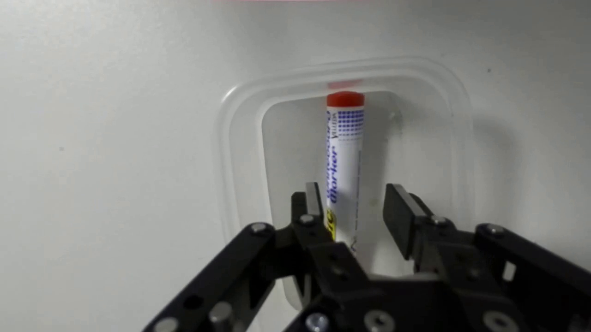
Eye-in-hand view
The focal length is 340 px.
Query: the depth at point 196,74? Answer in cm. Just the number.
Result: 20
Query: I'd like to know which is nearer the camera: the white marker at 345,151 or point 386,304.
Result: point 386,304
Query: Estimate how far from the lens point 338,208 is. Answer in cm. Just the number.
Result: 18
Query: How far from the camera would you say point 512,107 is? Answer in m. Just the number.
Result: 0.19
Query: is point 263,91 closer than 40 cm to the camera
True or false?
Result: True.
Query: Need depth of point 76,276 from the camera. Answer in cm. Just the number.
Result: 23
